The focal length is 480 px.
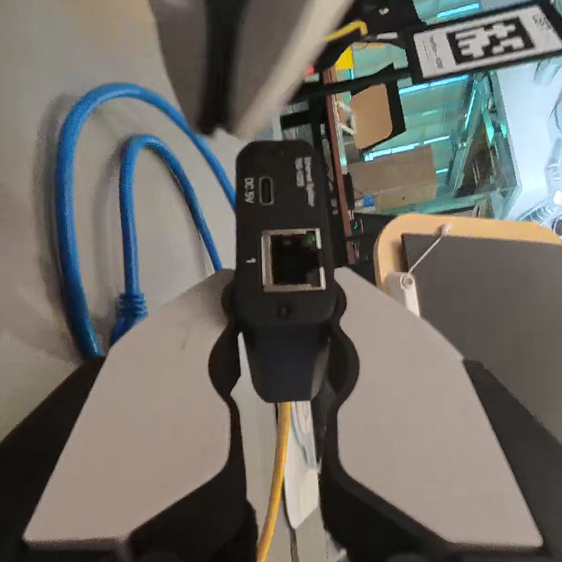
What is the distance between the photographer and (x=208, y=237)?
30.9cm

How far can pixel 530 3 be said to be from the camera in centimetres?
106.7

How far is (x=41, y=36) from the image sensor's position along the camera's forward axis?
18.6cm

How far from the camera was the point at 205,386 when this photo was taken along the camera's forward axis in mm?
86

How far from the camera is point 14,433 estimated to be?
76mm

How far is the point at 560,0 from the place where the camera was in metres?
4.555

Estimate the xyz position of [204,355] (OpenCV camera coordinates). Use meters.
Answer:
(-0.015, 0.015, 0.093)

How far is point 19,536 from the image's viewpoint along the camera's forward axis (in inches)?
2.39

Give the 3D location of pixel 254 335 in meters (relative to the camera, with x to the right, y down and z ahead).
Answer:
(-0.006, 0.012, 0.101)

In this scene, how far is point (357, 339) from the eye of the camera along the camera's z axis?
3.85 inches

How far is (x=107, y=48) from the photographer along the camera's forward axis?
234mm

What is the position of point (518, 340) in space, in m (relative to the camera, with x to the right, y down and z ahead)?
(0.226, 0.060, 0.446)
